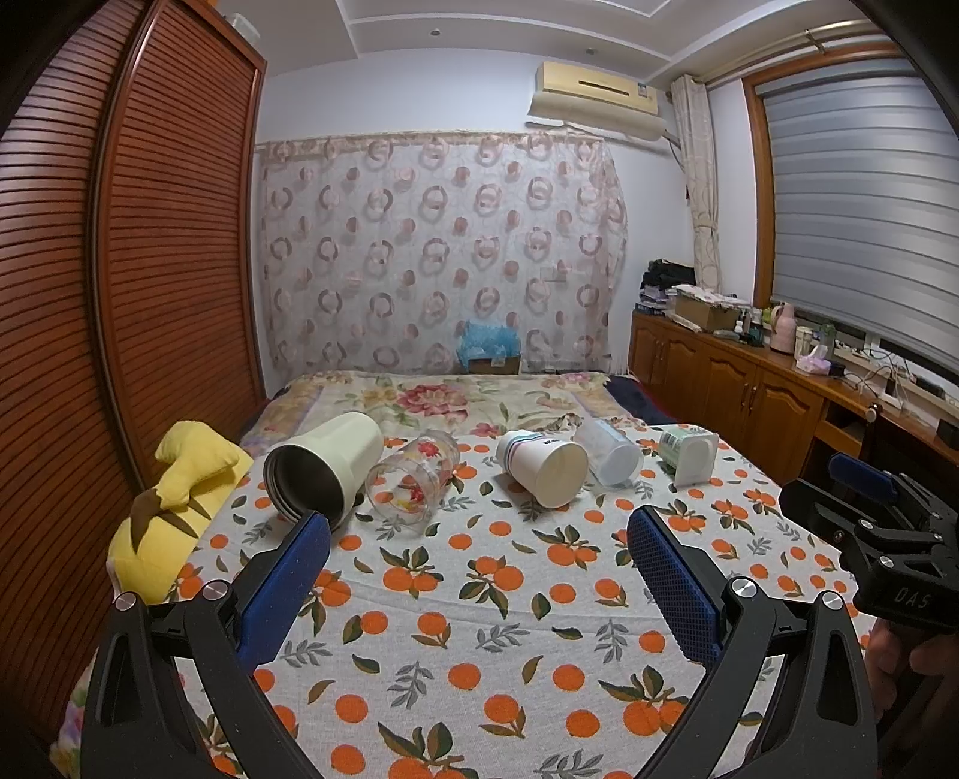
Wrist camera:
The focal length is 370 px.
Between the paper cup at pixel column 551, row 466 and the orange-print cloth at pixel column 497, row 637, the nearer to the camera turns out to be the orange-print cloth.
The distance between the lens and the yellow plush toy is 483 mm.
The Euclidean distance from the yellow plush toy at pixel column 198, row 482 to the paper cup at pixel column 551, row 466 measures 567 mm.
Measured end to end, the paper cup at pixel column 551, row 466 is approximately 95 mm.
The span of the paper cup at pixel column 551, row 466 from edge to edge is 60 mm.
